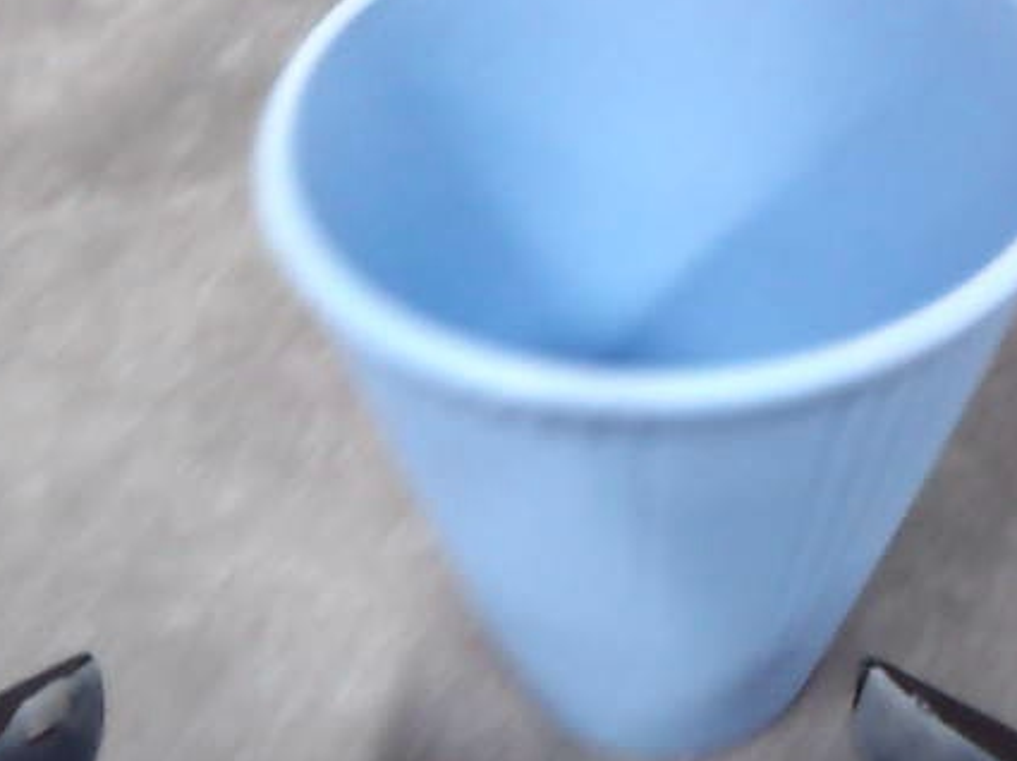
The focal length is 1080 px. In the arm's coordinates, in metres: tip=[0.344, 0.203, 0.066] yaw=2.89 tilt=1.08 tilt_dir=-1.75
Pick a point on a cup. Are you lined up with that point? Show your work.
Cup: at (683, 312)
Spot straight below the gripper: (482, 683)
Error right in the picture ≈ 0.033 m
Error up in the picture ≈ 0.066 m
Picture right, in the arm's axes = (cos(yaw), sin(yaw)) = (cos(2.89), sin(2.89)) = (-0.969, 0.249)
Picture up, in the arm's axes = (-sin(yaw), cos(yaw)) = (-0.249, -0.969)
Move = error right * picture right + error up * picture up = 0.033 * (-0.969, 0.249) + 0.066 * (-0.249, -0.969) = (-0.048, -0.056) m
New position = tip + move = (0.344, 0.203) + (-0.048, -0.056) = (0.296, 0.147) m
Distance to move = sqrt((-0.048)^2 + (-0.056)^2) = 0.074 m
Lined up (within 0.02 m)? 0.074 >= 0.02, so no
